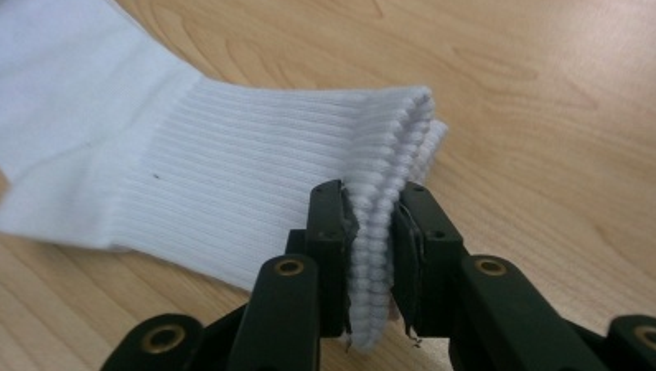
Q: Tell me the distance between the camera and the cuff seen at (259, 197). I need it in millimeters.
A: 118
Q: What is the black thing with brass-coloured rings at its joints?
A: A robotic gripper
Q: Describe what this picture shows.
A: A black gripper is pinching the folded end of a white ribbed piece of fabric on a wood-grain surface.
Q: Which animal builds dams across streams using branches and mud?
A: The beaver builds dams across streams.
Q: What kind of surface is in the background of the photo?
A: It is a light brown surface with a wood-grain pattern.
